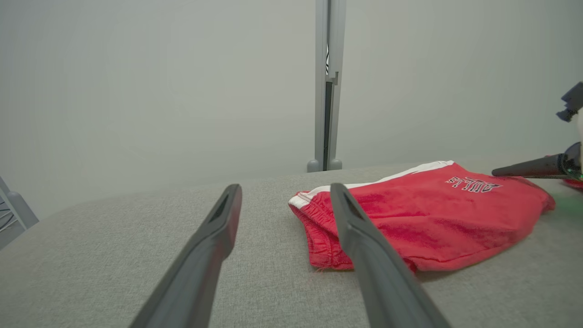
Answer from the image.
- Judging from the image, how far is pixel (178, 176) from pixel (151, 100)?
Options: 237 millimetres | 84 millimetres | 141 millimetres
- 237 millimetres
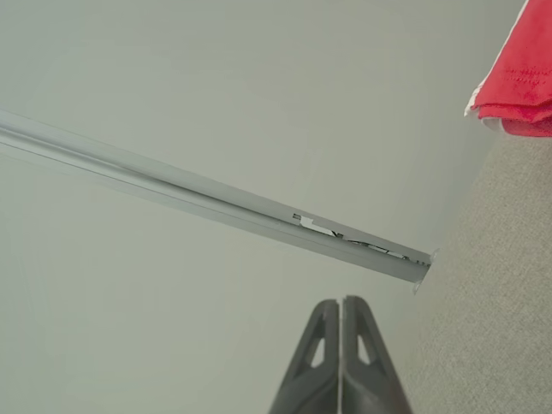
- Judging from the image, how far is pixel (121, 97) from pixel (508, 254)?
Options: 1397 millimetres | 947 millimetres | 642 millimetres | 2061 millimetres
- 642 millimetres
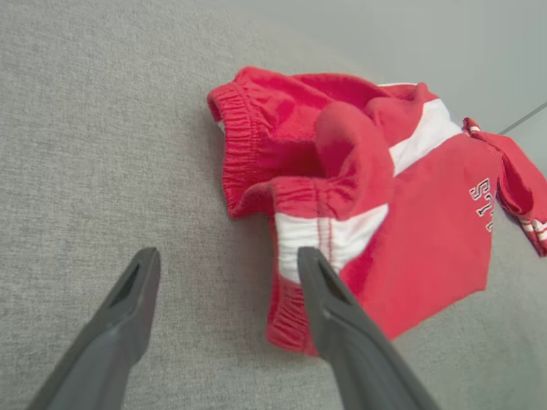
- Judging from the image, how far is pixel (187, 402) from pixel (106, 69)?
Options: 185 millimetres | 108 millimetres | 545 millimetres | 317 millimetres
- 185 millimetres
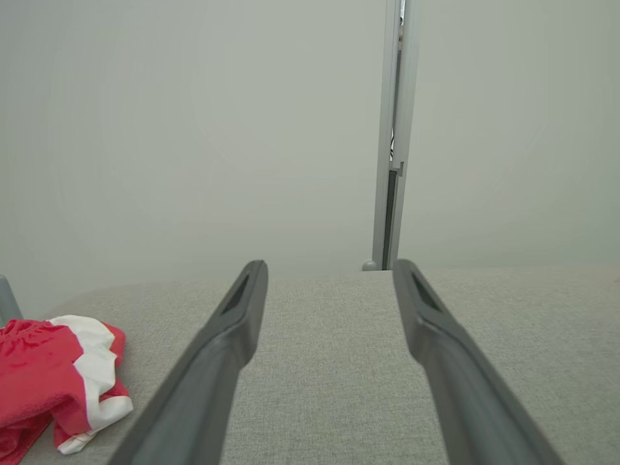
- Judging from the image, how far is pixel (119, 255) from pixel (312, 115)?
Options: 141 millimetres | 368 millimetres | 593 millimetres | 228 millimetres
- 593 millimetres
